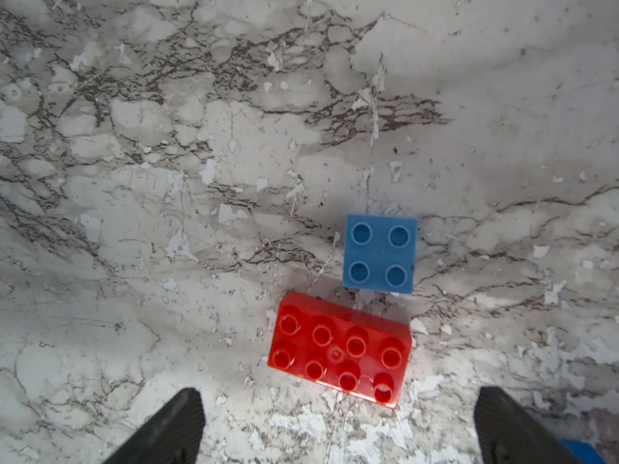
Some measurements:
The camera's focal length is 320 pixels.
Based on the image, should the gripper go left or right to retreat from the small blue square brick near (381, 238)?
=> left
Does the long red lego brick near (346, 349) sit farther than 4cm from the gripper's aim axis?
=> no
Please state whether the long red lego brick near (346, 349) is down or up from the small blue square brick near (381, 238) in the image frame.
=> down
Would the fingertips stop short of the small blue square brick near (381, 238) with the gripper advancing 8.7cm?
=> no
